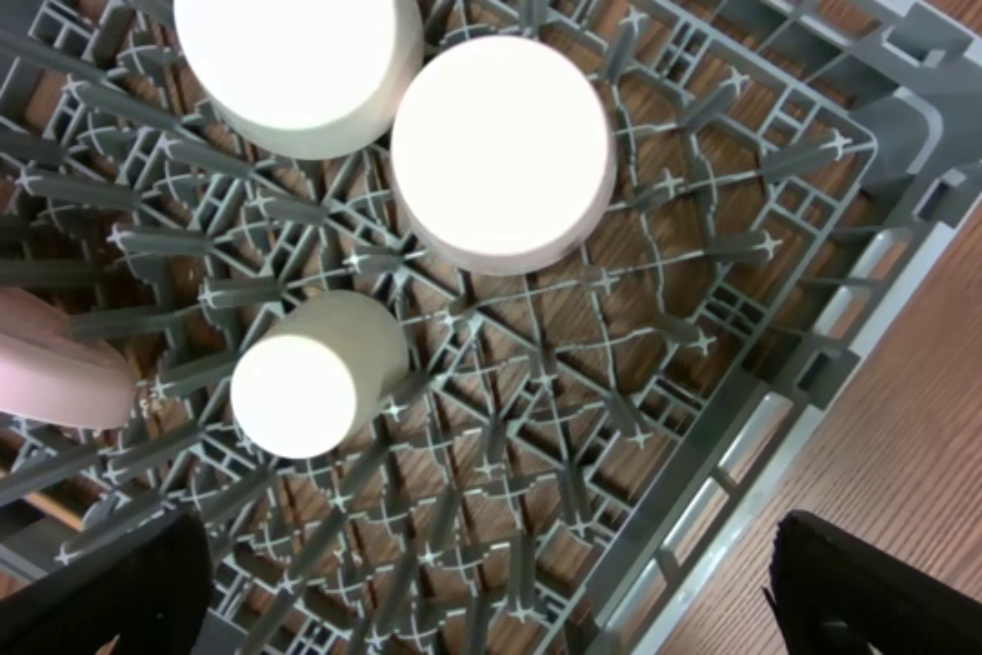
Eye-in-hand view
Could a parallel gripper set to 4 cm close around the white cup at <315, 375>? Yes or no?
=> no
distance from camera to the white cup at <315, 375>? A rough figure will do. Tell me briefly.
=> In this image, the depth of the white cup at <315, 375> is roughly 26 cm.
